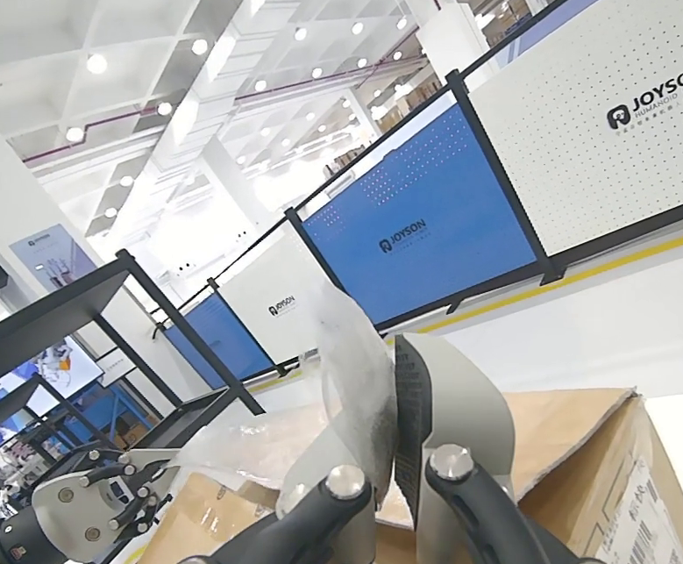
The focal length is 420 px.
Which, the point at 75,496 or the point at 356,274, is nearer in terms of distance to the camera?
the point at 75,496

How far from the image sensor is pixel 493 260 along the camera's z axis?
2.485 meters

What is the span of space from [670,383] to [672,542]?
3.998 feet

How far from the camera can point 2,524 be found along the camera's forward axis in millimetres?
358

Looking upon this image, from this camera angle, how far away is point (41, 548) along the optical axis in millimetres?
340

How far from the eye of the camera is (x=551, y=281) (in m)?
2.294

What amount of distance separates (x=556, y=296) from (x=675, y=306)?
0.703m

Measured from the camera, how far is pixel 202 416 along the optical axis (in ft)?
2.920

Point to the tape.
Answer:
(352, 374)

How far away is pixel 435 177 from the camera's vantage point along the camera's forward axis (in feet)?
8.042

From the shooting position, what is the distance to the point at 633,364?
1.261 m

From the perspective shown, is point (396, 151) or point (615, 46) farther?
point (396, 151)

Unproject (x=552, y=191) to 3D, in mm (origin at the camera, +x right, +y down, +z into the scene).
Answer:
(1066, -456, 2137)

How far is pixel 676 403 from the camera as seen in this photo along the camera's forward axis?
1.128 feet

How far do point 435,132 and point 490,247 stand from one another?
27.96 inches

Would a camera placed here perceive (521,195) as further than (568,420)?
Yes

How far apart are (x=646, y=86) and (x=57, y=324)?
87.17 inches

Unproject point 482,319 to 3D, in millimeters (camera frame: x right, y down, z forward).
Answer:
(793, 243, 2402)
